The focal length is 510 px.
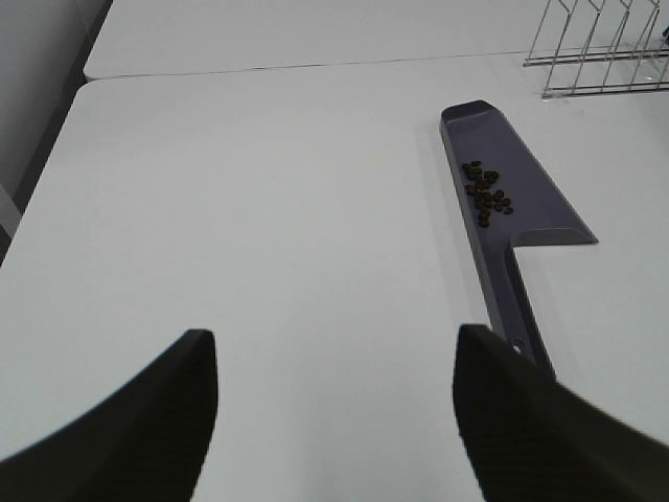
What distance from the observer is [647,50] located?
0.574 m

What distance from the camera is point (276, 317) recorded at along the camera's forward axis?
37.1 centimetres

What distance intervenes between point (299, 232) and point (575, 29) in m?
0.430

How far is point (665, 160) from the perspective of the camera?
0.467 metres

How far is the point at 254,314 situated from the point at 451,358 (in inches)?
5.55

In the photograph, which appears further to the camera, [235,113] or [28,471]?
[235,113]

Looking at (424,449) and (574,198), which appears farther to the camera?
(574,198)

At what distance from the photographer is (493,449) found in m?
0.098

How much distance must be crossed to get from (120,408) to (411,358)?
287 millimetres

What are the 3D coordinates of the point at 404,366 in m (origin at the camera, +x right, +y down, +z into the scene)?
(0.048, 0.093, 0.346)

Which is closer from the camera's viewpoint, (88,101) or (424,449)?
(424,449)

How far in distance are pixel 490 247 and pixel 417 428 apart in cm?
15.5

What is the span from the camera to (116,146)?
1.612 ft

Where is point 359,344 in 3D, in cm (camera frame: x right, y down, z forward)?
(1.8, 8.0, 35.7)

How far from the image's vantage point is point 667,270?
0.391 meters

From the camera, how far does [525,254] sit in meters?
0.403

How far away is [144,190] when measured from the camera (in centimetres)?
45.5

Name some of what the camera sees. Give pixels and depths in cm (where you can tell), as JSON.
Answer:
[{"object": "dustpan", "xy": [522, 198], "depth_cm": 43.8}, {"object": "beans", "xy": [486, 191], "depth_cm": 44.2}, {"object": "wire rack", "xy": [600, 48]}]
